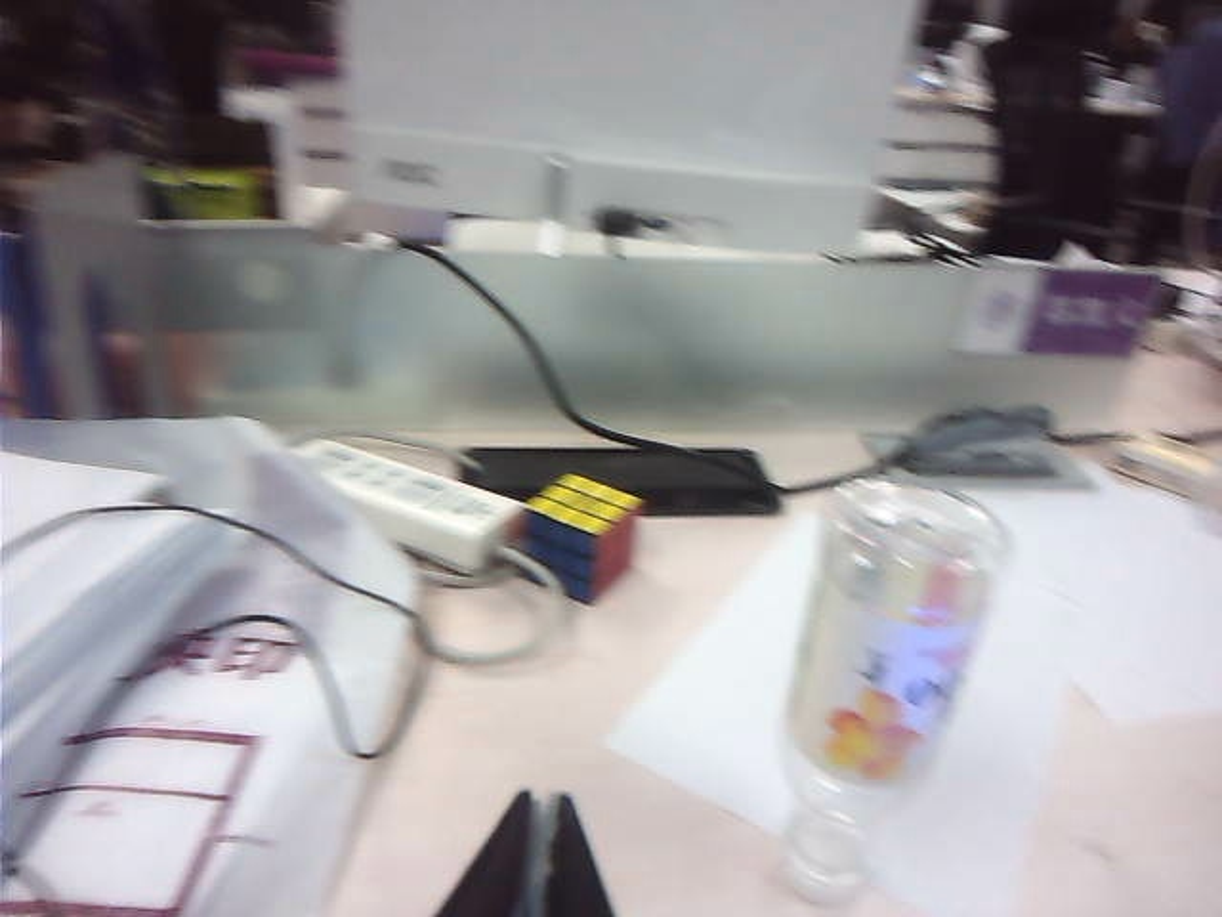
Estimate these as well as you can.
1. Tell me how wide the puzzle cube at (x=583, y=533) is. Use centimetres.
7.8 centimetres
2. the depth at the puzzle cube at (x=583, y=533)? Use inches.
21.6 inches
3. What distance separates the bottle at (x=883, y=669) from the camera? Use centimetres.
31.3 centimetres
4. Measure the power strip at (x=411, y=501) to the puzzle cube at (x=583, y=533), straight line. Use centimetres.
12.8 centimetres
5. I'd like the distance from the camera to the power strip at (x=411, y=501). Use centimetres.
59.0 centimetres
